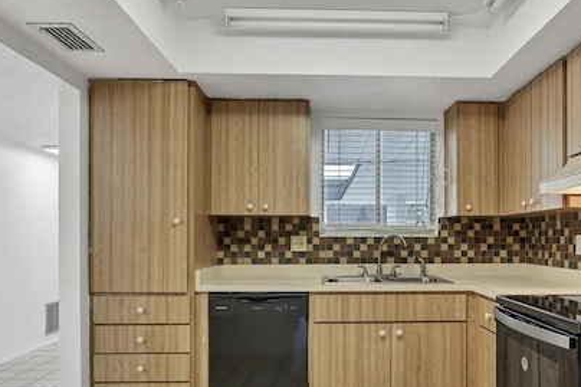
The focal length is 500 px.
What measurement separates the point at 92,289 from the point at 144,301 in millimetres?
297

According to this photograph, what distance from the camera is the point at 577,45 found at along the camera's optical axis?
2.28 meters

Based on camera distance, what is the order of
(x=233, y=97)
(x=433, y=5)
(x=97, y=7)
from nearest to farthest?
(x=97, y=7) → (x=433, y=5) → (x=233, y=97)

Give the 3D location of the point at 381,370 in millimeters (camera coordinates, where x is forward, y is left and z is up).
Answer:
(2826, -533, -1031)

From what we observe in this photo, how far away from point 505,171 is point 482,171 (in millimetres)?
144

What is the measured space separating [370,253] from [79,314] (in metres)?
1.86

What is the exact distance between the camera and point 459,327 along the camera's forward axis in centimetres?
282

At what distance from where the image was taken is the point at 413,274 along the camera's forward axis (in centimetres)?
345

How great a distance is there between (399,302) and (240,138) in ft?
4.71

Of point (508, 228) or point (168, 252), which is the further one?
point (508, 228)

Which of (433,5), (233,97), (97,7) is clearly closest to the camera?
(97,7)

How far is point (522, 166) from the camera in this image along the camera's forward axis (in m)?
2.88

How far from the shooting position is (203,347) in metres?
2.91

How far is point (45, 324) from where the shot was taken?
18.2 ft

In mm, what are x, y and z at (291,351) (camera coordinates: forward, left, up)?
(2881, -7, -923)

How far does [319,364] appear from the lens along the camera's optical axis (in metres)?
2.86

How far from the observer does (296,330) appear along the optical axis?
2889 millimetres

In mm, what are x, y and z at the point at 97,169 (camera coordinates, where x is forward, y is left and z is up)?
(2976, 1085, 131)

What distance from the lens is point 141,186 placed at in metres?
2.94

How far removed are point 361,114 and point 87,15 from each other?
6.48 feet

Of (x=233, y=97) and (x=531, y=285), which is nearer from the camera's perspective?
(x=531, y=285)

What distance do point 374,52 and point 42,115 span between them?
9.36ft

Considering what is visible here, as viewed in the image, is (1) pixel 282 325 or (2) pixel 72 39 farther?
(1) pixel 282 325
